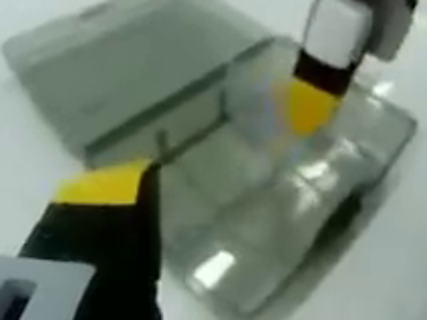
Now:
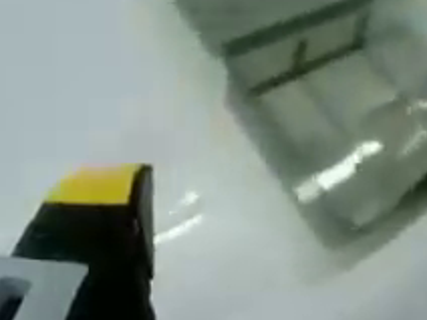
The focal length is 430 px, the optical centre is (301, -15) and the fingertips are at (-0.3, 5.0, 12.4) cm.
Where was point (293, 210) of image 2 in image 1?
[187, 296]
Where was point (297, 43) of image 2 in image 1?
[156, 132]
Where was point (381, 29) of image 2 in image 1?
[242, 100]
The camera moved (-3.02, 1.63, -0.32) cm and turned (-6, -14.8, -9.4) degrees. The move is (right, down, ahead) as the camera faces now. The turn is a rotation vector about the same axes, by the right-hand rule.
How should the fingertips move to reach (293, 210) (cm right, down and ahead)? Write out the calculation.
Same point in image 1: (187, 296)
Lens distortion: too large to triangulate
Depth ≈ 20.4 cm
Right of the camera ≈ -0.4 cm
Down from the camera ≈ 11.9 cm
Offset = (right, down, depth) - fingertips = (-0.4, 11.9, 20.4) - (-0.3, 5.0, 12.4) = (-0.1, 6.9, 8.0) cm
Would closing now pinch that exact spot? no
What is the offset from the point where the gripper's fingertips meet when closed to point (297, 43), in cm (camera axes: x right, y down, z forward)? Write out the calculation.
Same point in image 1: (156, 132)
Lens distortion: too large to triangulate
Depth ≈ 25.6 cm
Right of the camera = (x - centre x) × depth / focal length = (297 - 301) × 25.6 / 430 = -0.2 cm
Down from the camera = (y - centre y) × depth / focal length = (43 - (-15)) × 25.6 / 430 = 3.5 cm
Offset = (right, down, depth) - fingertips = (-0.2, 3.5, 25.6) - (-0.3, 5.0, 12.4) = (0.1, -1.5, 13.2) cm
Would closing now pinch that exact spot? no
